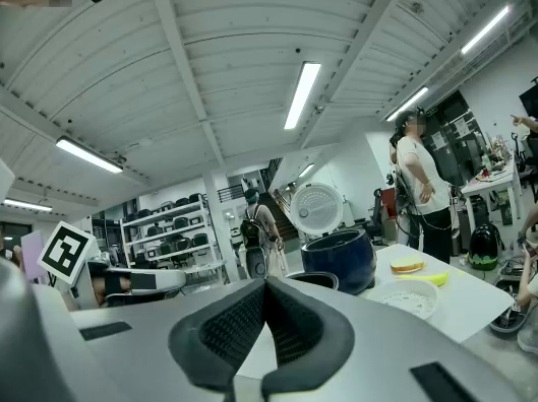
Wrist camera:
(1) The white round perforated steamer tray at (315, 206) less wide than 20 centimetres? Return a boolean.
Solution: False
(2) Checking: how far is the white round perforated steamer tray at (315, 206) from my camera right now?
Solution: 764 millimetres.
